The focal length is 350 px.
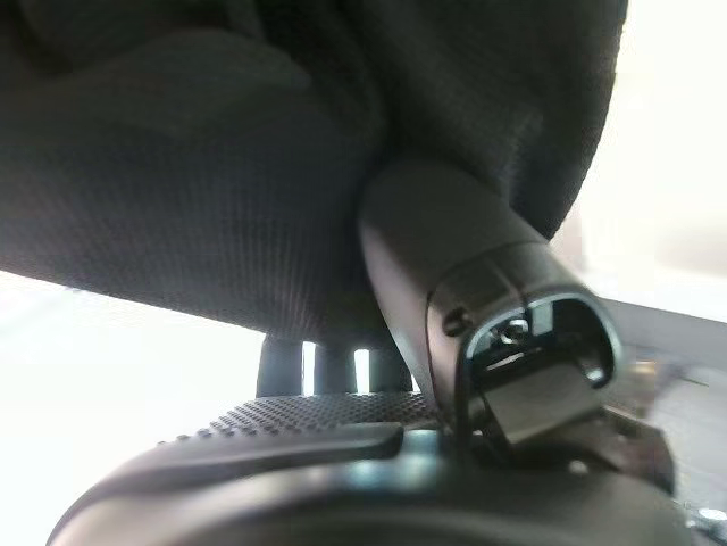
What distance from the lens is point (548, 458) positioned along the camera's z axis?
0.048 metres

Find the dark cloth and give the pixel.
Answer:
[227,160]
